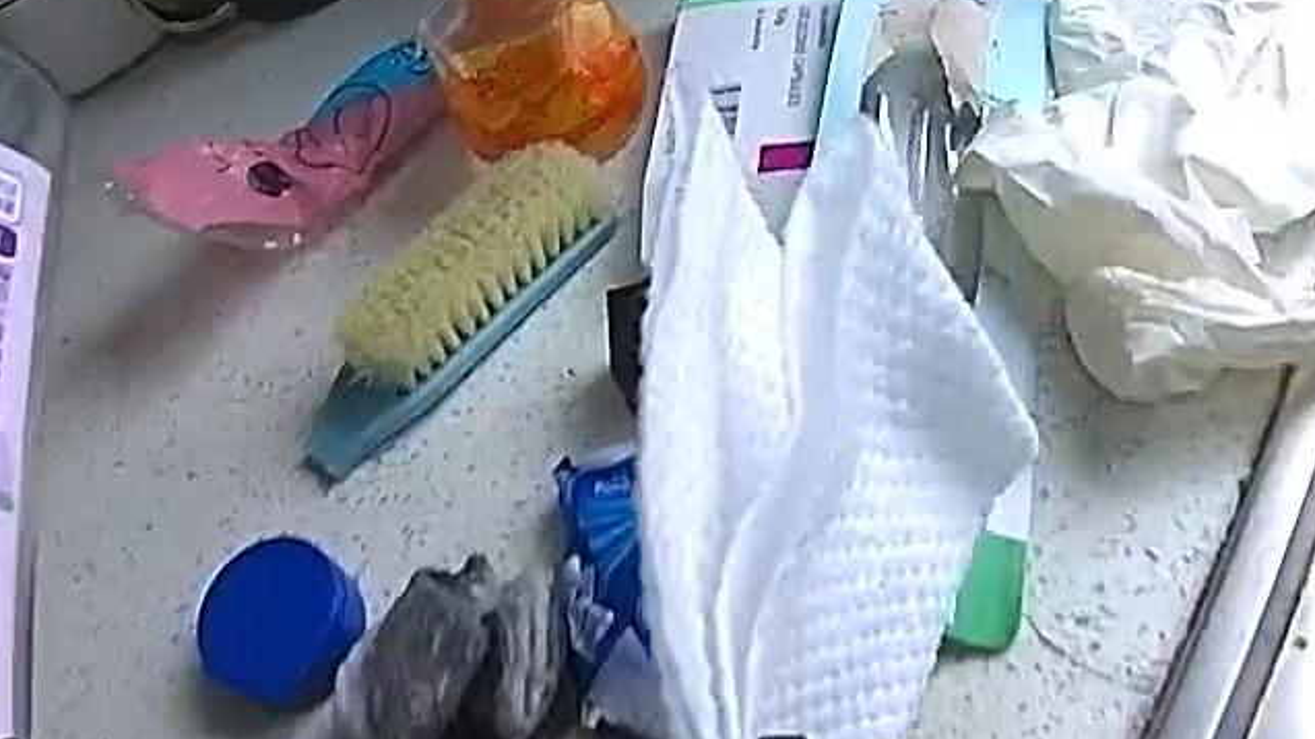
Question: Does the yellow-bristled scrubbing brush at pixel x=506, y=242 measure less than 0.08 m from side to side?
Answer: yep

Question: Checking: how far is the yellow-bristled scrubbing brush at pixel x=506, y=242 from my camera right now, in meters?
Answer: Around 0.355 m.

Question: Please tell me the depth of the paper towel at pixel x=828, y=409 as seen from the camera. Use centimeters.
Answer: 14.6 cm, roughly.

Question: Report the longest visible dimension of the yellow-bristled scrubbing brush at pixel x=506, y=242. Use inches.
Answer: Probably 4.5 in.

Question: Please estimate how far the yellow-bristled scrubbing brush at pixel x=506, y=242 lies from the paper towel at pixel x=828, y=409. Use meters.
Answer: Approximately 0.229 m.

